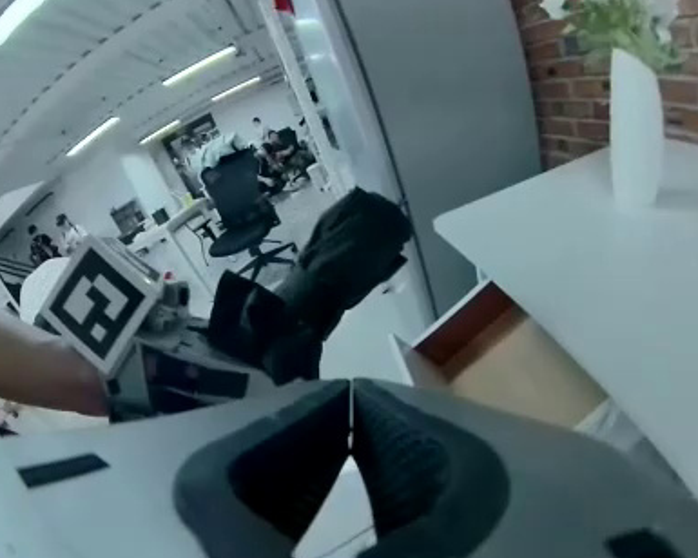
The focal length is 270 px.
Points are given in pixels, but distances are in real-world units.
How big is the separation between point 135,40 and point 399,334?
409.2 cm

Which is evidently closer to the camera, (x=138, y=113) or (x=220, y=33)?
(x=220, y=33)

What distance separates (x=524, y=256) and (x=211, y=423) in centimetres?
34.4

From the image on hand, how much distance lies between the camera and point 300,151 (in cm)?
382.5

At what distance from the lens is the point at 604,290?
0.211 meters

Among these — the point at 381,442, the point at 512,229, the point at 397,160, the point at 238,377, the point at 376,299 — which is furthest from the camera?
the point at 376,299

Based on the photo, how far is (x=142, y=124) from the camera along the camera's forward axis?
320.9 centimetres

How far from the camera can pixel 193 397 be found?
0.172 meters

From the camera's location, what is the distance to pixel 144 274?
0.159m

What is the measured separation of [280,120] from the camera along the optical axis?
369.7 centimetres

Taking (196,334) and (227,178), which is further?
(227,178)

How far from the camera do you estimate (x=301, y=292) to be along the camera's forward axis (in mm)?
214

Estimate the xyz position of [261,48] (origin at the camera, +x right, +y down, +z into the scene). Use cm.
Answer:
(-132.4, -335.9, 308.3)

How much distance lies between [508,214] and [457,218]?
0.081m

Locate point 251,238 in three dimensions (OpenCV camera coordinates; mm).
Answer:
(-726, -291, 1944)

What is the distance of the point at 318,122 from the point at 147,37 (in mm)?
3245

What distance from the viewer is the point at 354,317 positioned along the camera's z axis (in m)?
1.478

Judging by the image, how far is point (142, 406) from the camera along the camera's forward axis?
0.151m

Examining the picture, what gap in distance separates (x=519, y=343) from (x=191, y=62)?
16.400ft

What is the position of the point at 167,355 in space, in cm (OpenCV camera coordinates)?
(-11.7, 5.3, 16.0)

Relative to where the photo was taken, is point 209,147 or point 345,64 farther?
point 209,147

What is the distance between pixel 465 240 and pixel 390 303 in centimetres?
109.9

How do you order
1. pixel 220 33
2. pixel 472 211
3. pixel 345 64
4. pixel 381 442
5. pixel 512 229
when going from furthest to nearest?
pixel 220 33, pixel 345 64, pixel 472 211, pixel 512 229, pixel 381 442
